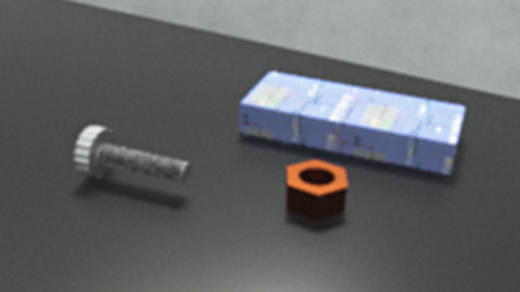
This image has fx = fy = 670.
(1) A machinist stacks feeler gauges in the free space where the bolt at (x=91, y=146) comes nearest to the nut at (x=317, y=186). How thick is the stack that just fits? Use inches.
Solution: approximately 2.1 inches
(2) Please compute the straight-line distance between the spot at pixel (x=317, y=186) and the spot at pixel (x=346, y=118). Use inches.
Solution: approximately 3.1 inches
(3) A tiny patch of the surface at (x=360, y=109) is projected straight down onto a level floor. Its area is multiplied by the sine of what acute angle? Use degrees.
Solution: approximately 90°
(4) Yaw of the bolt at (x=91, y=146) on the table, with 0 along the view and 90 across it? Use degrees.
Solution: approximately 70°
